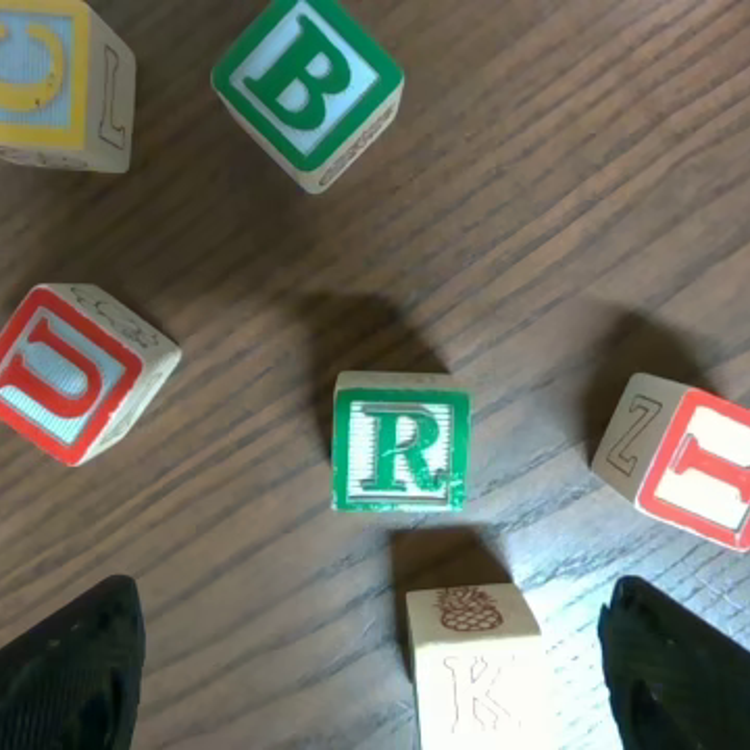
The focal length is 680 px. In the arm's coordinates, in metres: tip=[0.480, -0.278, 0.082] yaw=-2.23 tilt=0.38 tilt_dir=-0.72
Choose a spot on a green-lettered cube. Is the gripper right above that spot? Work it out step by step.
Green-lettered cube: at (401, 413)
Spot straight below the gripper: (356, 508)
Gap right in the picture ≈ 0.009 m
Gap up in the picture ≈ 0.021 m
Picture right, in the arm's axes = (cos(yaw), sin(yaw)) = (cos(-2.23), sin(-2.23)) = (-0.612, -0.790)
Picture up, in the arm's axes = (-sin(yaw), cos(yaw)) = (0.790, -0.612)
Move = gap right * picture right + gap up * picture up = 0.009 * (-0.612, -0.790) + 0.021 * (0.790, -0.612) = (0.011, -0.020) m
New position = tip + move = (0.480, -0.278) + (0.011, -0.020) = (0.491, -0.298) m
Distance to move = sqrt(0.011^2 + (-0.020)^2) = 0.023 m
Lined up (within 0.02 m)? 0.023 >= 0.02, so no
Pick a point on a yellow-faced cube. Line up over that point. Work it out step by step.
Yellow-faced cube: at (36, 59)
Spot straight below the gripper: (356, 508)
Gap right in the picture ≈ -0.066 m
Gap up in the picture ≈ 0.093 m
Picture right, in the arm's axes = (cos(yaw), sin(yaw)) = (cos(-2.23), sin(-2.23)) = (-0.612, -0.790)
Picture up, in the arm's axes = (-sin(yaw), cos(yaw)) = (0.790, -0.612)
Move = gap right * picture right + gap up * picture up = -0.066 * (-0.612, -0.790) + 0.093 * (0.790, -0.612) = (0.114, -0.005) m
New position = tip + move = (0.480, -0.278) + (0.114, -0.005) = (0.594, -0.283) m
Distance to move = sqrt(0.114^2 + (-0.005)^2) = 0.114 m
Lined up before the move (within 0.02 m)? 0.114 >= 0.02, so no
